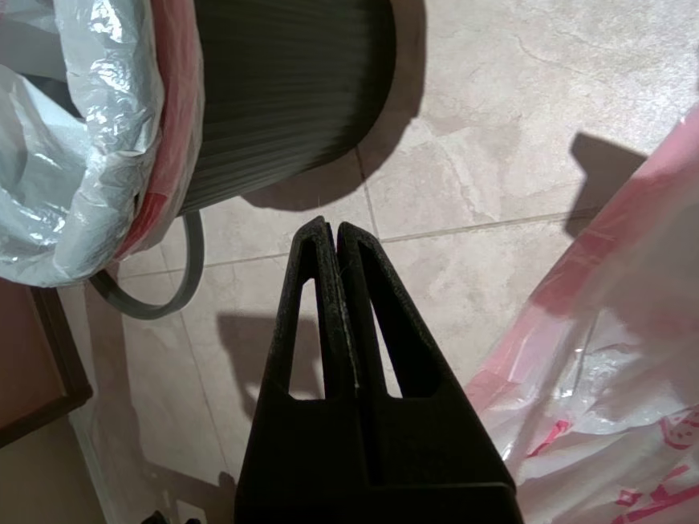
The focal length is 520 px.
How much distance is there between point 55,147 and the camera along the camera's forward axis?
0.298 meters

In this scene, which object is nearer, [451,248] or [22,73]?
[22,73]

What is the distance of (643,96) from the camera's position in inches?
13.17

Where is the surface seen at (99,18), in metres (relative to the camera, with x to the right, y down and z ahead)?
(-0.090, -0.088, 0.175)

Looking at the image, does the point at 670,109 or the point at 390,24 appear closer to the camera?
the point at 670,109

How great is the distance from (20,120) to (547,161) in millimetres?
349

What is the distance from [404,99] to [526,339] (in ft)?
0.762

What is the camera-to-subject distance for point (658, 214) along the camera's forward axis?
25.5cm

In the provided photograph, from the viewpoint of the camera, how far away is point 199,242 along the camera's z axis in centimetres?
58.1

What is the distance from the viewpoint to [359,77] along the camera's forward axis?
1.238ft

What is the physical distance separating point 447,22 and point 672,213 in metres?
0.213

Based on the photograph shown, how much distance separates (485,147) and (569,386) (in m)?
0.203

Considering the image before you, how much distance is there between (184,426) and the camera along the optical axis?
716 mm

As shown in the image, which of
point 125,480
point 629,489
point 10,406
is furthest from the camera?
point 125,480

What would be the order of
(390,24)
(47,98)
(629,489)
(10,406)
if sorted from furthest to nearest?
1. (10,406)
2. (390,24)
3. (47,98)
4. (629,489)

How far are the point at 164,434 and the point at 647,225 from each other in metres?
0.705

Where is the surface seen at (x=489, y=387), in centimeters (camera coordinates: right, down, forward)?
(6.7, 6.1, 25.7)

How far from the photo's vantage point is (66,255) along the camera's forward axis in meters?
0.232

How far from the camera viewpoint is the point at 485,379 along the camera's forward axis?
26.0 centimetres

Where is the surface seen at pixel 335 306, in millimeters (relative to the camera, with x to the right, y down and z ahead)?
(-3, 8, 94)

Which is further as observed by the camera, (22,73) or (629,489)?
(22,73)

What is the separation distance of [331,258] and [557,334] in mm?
185

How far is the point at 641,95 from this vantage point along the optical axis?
0.335 meters
